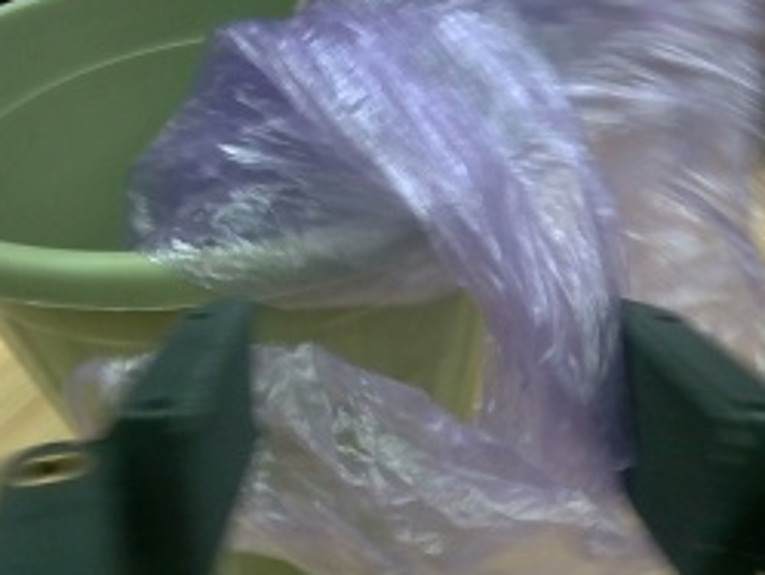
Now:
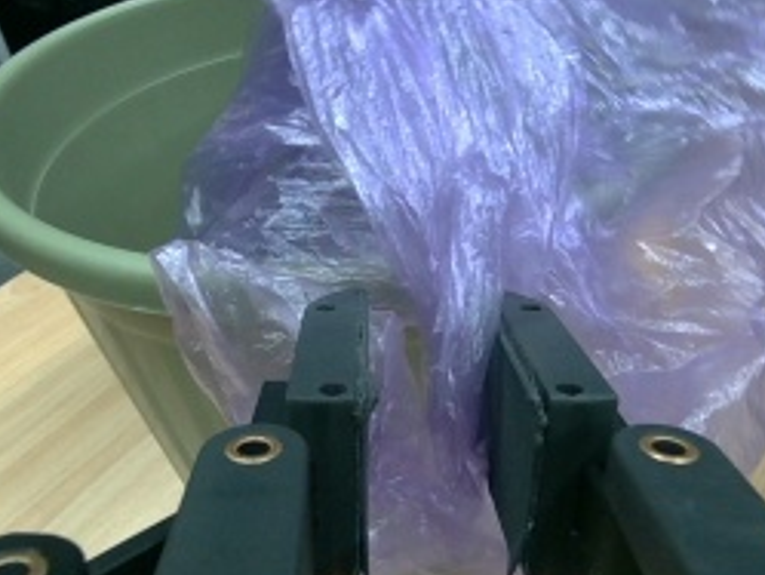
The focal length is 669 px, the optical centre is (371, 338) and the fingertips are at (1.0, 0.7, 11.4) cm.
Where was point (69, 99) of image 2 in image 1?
out of view
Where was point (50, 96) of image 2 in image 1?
out of view
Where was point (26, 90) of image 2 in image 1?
out of view
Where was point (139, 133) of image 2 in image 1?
[49, 132]
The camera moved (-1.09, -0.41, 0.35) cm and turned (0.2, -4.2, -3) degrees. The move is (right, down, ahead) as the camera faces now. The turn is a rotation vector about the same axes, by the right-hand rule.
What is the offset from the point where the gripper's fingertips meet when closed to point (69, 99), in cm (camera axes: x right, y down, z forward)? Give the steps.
Match in image 1: out of view, so can't triangulate
Estimated depth ≈ 24.1 cm
Right of the camera ≈ -11.0 cm
Down from the camera ≈ -8.7 cm
From the fingertips = (right, down, depth) − fingertips = (-11.0, -8.7, 24.1) − (1.0, 0.7, 11.4) = (-12.0, -9.4, 12.7) cm
Between the fingers? no
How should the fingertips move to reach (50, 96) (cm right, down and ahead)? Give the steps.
Match in image 1: out of view, so can't triangulate
Estimated depth ≈ 23.2 cm
Right of the camera = (x − centre x) × depth ÷ focal length = (50 − 371) × 23.2 ÷ 669 = -11.1 cm
Down from the camera = (y − centre y) × depth ÷ focal length = (96 − 338) × 23.2 ÷ 669 = -8.4 cm
From the fingertips = (right, down, depth) − fingertips = (-11.1, -8.4, 23.2) − (1.0, 0.7, 11.4) = (-12.1, -9.1, 11.8) cm
Between the fingers? no
